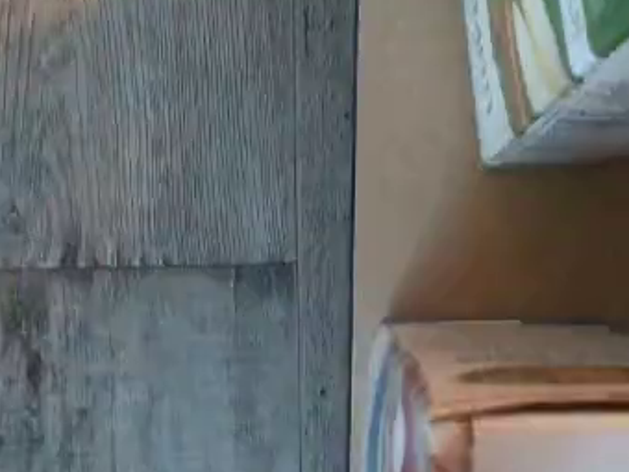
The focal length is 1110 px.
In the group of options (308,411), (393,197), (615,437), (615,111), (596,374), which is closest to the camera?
(615,437)

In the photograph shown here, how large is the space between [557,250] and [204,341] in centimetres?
14.4

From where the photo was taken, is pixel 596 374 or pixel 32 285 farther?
pixel 32 285

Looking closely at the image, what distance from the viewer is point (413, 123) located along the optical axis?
0.325m

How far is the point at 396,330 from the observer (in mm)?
277

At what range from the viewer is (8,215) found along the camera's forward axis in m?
0.415

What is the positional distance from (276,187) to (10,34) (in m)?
0.111

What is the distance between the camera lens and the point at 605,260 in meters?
0.317

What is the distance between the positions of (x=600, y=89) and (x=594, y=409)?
70 millimetres

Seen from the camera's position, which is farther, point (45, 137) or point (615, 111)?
point (45, 137)

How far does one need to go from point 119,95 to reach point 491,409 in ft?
1.027

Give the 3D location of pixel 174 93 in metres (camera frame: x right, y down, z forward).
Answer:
(-0.050, -0.052, 0.412)

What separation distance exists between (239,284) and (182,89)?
73 mm

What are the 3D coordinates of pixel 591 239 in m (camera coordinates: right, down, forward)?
(0.080, 0.001, 0.318)

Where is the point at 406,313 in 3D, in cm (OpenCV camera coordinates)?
(2.6, 2.3, 32.3)

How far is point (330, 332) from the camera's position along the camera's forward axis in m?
0.402

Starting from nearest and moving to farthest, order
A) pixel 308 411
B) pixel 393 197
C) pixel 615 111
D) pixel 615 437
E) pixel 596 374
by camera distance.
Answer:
1. pixel 615 437
2. pixel 596 374
3. pixel 615 111
4. pixel 393 197
5. pixel 308 411

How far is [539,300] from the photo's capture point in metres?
0.319

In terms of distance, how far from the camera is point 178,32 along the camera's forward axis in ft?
1.355

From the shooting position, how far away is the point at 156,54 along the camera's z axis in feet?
1.356

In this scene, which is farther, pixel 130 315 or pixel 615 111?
pixel 130 315

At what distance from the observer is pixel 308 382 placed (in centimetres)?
40.2

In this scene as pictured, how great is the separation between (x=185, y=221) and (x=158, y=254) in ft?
0.050
